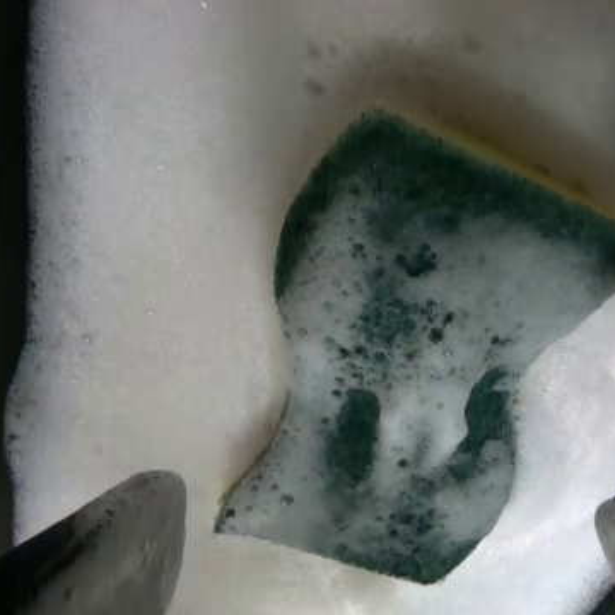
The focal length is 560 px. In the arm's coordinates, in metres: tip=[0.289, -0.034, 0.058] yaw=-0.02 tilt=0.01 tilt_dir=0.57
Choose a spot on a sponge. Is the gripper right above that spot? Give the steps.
Sponge: pixel (448, 263)
Where the gripper would land: (386, 369)
Error right in the picture ≈ 0.013 m
Error up in the picture ≈ 0.029 m
Picture right, in the arm's axes = (cos(yaw), sin(yaw)) = (cos(-0.02), sin(-0.02)) = (1.000, -0.020)
Picture up, in the arm's axes = (-sin(yaw), cos(yaw)) = (0.020, 1.000)
Move = error right × picture right + error up × picture up = 0.013 × (1.000, -0.020) + 0.029 × (0.020, 1.000) = (0.014, 0.029) m
Target = tip + move = (0.289, -0.034) + (0.014, 0.029) = (0.303, -0.005) m
Distance to move = √(0.014² + 0.029²) = 0.032 m
Lined up (within 0.02 m)? 0.032 ≥ 0.02, so no
